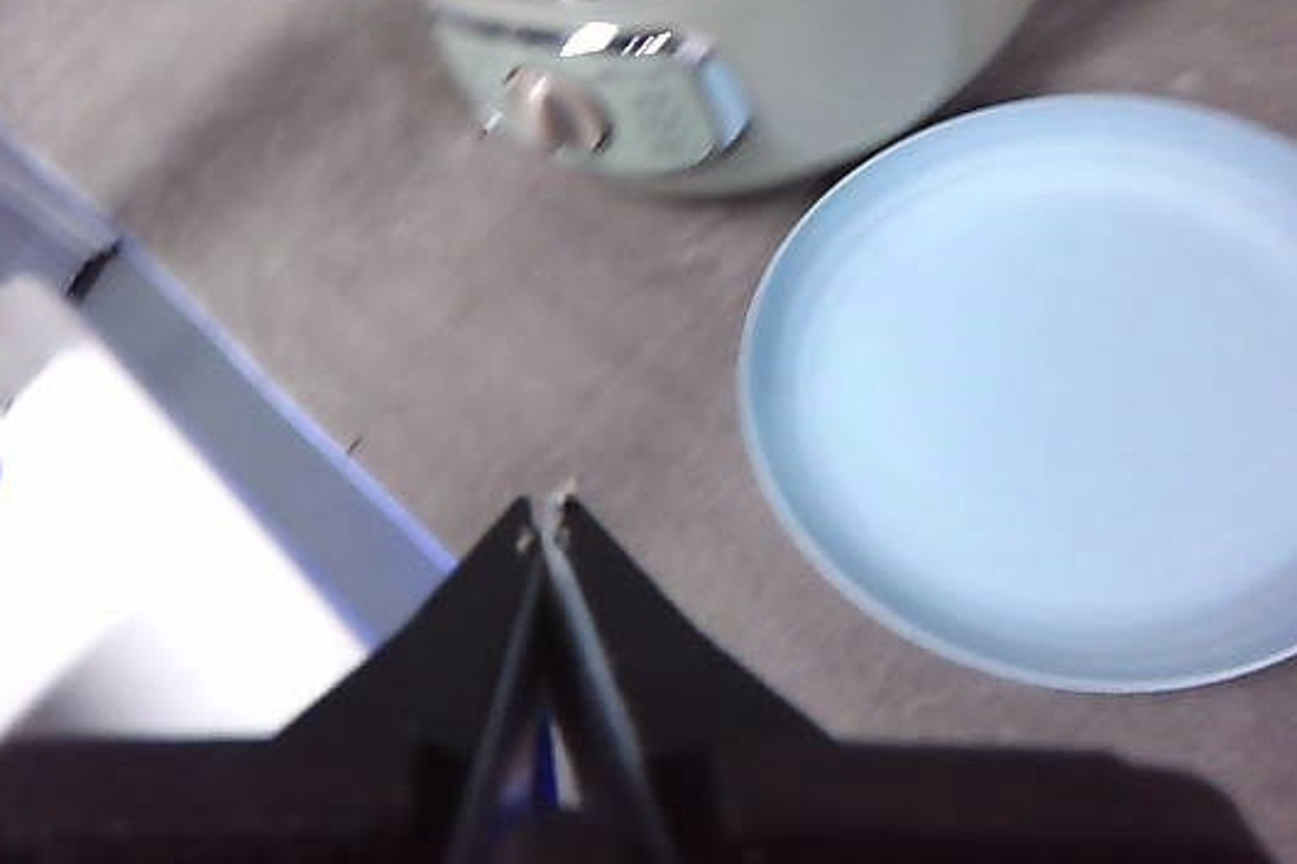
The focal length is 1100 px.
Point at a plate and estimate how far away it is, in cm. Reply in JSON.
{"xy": [1024, 375], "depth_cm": 36.6}
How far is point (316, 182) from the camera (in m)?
0.54
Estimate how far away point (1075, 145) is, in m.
0.39
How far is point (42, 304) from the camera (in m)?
0.58
